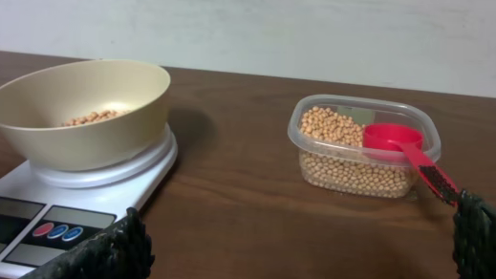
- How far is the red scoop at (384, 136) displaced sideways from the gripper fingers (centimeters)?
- About 10.6 centimeters to the right.
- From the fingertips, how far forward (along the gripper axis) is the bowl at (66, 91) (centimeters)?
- Around 28.2 centimeters to go.
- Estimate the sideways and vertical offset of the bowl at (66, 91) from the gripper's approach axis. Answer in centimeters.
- The alignment correction needed for the bowl at (66, 91) in the gripper frame is 27.5 centimeters to the left and 4.8 centimeters down.
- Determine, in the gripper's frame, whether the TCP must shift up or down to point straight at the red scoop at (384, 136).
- In the end effector's frame, the vertical direction toward the red scoop at (384, 136) is down.
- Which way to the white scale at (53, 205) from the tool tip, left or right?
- Left, as far as I can tell.
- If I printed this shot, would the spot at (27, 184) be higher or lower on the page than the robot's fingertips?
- In the shot, the spot at (27, 184) appears higher than the robot's fingertips.
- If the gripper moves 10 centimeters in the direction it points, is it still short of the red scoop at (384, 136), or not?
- yep
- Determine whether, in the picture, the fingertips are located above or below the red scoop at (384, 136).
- The fingertips appear below the red scoop at (384, 136) in the picture.
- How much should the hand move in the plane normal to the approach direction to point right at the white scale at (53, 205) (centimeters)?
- Shift 22.4 centimeters to the left and 11.8 centimeters down.
